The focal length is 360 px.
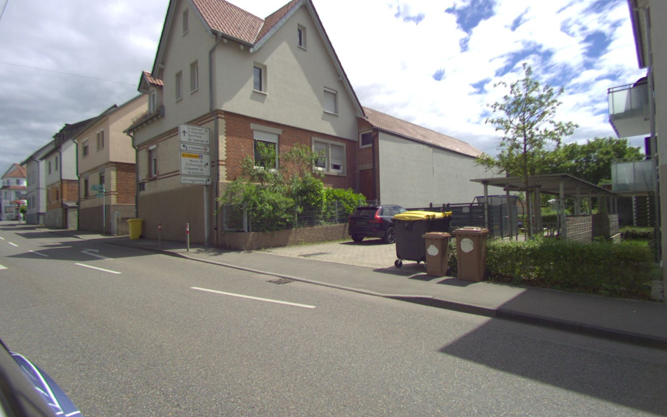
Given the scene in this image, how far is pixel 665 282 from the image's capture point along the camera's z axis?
21.1 feet

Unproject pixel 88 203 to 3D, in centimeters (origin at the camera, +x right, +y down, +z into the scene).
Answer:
(-1895, -37, 2709)

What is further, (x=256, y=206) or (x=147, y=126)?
(x=147, y=126)

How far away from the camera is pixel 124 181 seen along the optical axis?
2397cm

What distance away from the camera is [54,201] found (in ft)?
120

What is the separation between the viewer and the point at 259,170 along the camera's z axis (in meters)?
15.1

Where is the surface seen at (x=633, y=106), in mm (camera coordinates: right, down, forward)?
(11635, -3849, 14025)

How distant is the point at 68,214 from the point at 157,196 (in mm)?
20310

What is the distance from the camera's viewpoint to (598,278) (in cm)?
621

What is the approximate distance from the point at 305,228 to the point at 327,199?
2386mm

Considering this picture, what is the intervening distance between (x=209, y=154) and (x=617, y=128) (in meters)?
18.0

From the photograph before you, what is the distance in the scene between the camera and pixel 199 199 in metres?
14.8

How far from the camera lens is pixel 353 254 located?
438 inches

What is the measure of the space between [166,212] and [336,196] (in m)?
8.29

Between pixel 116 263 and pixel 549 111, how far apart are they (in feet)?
40.3

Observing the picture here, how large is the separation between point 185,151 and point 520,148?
36.8 feet

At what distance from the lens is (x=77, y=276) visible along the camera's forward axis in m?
7.98

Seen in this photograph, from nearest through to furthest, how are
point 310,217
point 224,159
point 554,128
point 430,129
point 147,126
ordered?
point 554,128, point 224,159, point 310,217, point 147,126, point 430,129

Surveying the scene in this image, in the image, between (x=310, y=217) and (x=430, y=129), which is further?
(x=430, y=129)

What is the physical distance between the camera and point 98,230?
80.4 feet

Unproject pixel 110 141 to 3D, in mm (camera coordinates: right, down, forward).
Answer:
(-14862, -4371, 23362)

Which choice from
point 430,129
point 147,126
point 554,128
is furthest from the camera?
point 430,129

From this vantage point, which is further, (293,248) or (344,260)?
(293,248)
